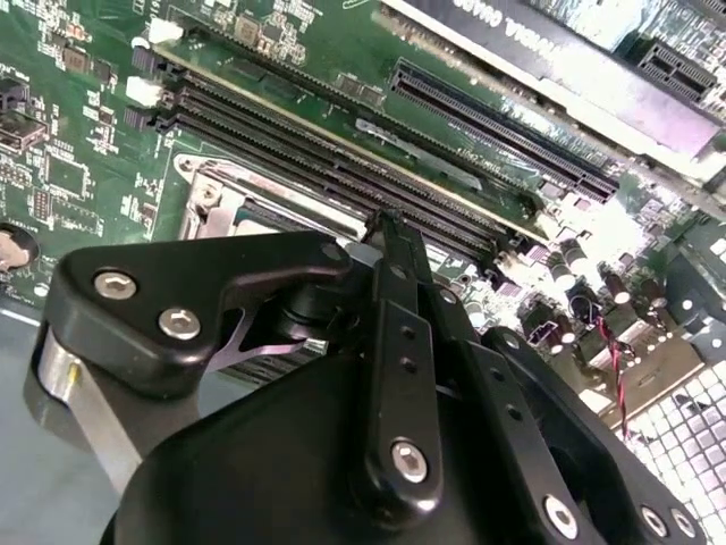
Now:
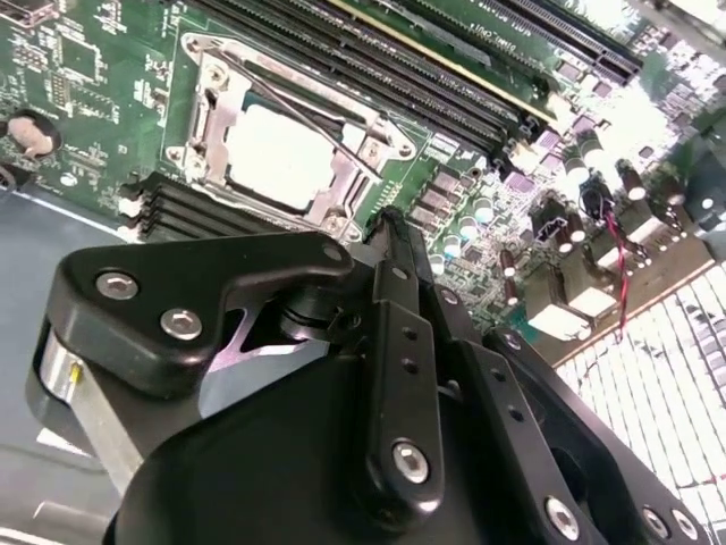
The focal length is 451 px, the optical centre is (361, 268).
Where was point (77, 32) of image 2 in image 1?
[67, 152]
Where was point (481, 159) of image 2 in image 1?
[470, 267]
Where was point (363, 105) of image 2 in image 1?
[355, 218]
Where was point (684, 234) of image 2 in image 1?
[670, 334]
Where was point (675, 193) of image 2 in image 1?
[657, 297]
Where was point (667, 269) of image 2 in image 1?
[659, 370]
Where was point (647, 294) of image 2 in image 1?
[642, 395]
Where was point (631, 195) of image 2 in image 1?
[617, 300]
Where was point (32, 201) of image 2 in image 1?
[0, 312]
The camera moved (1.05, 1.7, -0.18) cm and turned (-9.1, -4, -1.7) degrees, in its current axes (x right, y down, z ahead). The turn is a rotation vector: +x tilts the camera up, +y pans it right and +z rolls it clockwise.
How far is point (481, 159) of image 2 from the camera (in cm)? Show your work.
In image 1: (470, 267)
Lens distortion: small
Corrected for the turn = (470, 267) rotated by (9.1, 4, 1.7) degrees = (507, 198)
Shift in y = 198 − 159 = 39 px
Pixels from centre = 198 − 268 = -70 px
Depth = (focal length × move down − pixels from centre × move ahead) ÷ shift = (451 × 1.7 − (-70) × (-0.18)) ÷ 39 = (766.7 − 12.6) ÷ 39 = 754.1 ÷ 39 = 19.3 cm
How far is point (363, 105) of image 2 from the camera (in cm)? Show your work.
In image 1: (355, 218)
Lens distortion: small
Corrected for the turn = (355, 218) rotated by (9.1, 4, 1.7) degrees = (390, 144)
Shift in y = 144 − 105 = 39 px
Pixels from centre = 144 − 268 = -124 px
Depth = (focal length × move down − pixels from centre × move ahead) ÷ shift = (451 × 1.7 − (-124) × (-0.18)) ÷ 39 = (766.7 − 22.32) ÷ 39 = 744.38 ÷ 39 = 19.1 cm
